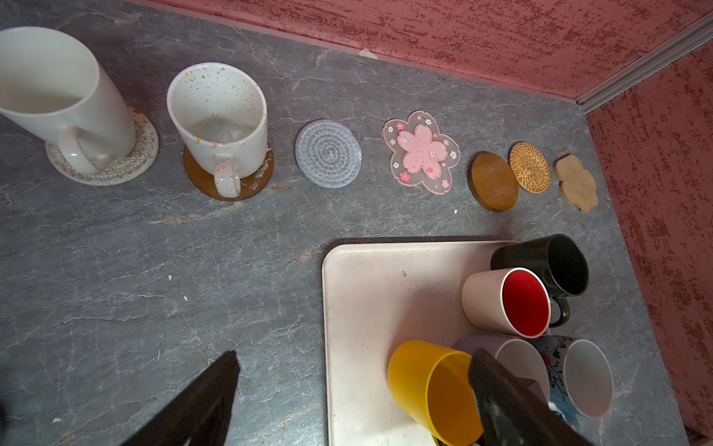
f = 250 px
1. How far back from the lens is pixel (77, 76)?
9.9 in
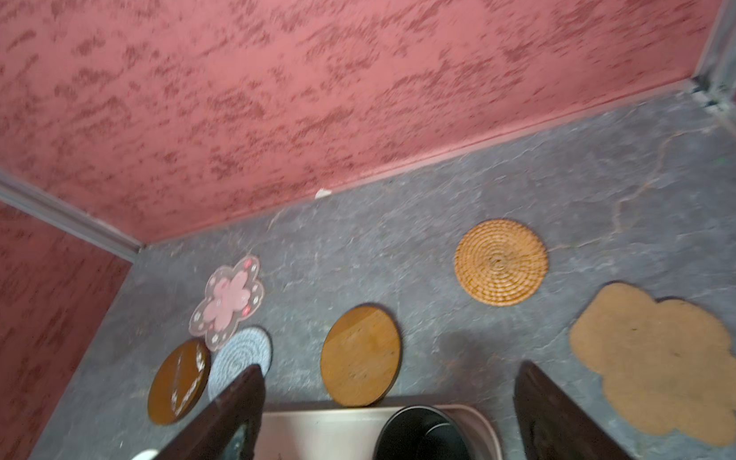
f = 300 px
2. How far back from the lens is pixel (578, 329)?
11.6 in
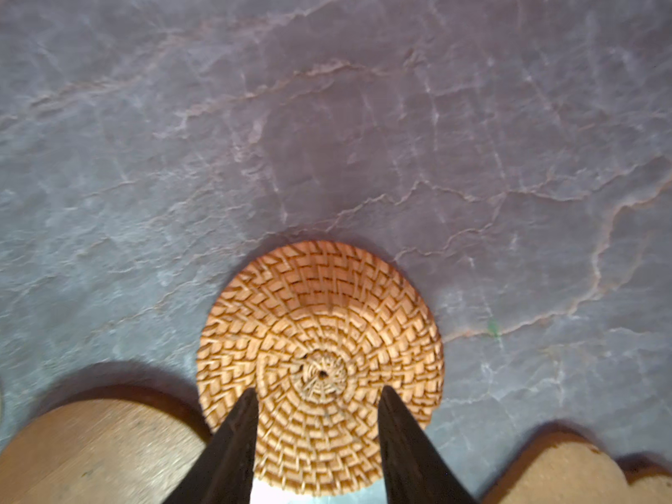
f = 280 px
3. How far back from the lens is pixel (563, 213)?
5.4 in
